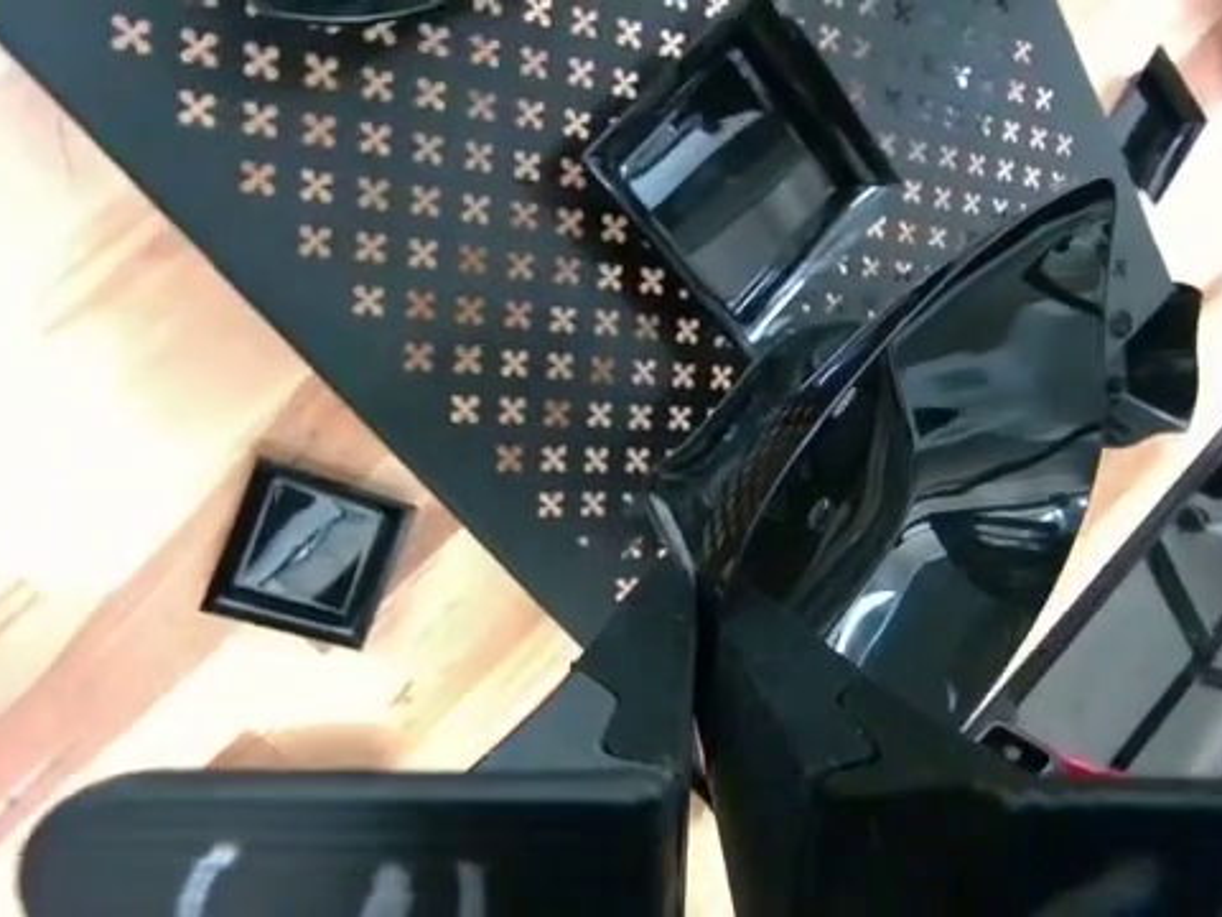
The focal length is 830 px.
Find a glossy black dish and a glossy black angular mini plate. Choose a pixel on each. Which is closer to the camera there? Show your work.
Glossy black dish: pixel (737, 161), depth ≈ 20.0 cm
Glossy black angular mini plate: pixel (311, 546), depth ≈ 32.2 cm
Depths: 20.0 < 32.2
Answer: glossy black dish
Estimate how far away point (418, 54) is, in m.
0.174
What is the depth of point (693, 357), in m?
0.214
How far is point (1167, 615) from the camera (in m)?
2.092
